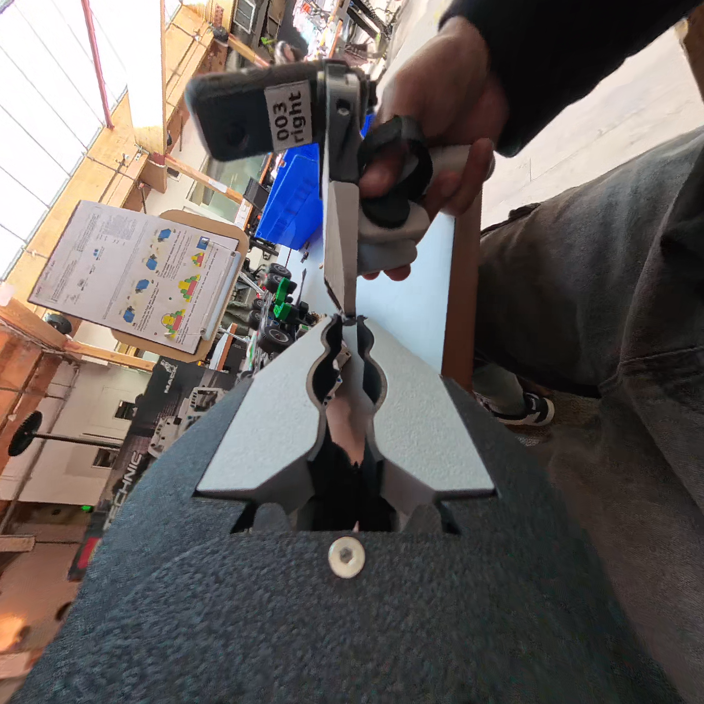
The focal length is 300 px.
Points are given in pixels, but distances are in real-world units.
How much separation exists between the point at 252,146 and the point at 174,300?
575 mm

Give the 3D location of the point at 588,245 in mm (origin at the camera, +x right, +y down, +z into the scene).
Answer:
(208, -94, 260)

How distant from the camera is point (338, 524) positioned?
193 millimetres

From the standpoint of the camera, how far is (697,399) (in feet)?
0.56

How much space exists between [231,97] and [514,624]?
0.26m

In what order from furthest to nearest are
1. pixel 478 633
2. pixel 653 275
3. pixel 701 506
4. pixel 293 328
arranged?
pixel 293 328 → pixel 653 275 → pixel 701 506 → pixel 478 633

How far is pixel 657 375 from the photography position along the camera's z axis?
0.621 feet

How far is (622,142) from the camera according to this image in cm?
86.2

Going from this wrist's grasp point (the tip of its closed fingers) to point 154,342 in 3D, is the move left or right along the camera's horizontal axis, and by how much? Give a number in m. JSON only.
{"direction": "left", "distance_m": 0.441}

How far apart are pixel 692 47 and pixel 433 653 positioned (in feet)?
3.29

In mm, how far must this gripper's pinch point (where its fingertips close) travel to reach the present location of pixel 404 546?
113

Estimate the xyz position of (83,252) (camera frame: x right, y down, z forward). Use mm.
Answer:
(-645, -240, 711)

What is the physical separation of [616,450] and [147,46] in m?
7.34

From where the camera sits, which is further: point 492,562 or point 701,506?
point 701,506

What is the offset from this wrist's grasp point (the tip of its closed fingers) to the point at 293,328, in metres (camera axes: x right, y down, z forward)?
(-0.058, -0.009, 0.140)

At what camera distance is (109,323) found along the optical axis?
670mm

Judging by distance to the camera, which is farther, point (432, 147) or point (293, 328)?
point (293, 328)

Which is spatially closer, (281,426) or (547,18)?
(281,426)

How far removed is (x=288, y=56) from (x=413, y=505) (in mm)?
5461

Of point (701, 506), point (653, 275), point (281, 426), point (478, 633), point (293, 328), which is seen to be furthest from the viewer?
point (293, 328)

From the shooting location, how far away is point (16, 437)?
2536mm

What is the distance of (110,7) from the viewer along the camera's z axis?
181.69 inches

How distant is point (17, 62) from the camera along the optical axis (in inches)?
175.41

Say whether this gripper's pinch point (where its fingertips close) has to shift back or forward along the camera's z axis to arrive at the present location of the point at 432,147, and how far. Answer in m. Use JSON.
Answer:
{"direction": "forward", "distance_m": 0.040}

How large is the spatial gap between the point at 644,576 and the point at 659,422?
0.300ft

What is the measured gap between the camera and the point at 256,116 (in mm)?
193

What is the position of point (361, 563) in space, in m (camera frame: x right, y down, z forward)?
(0.002, 0.036, 0.051)
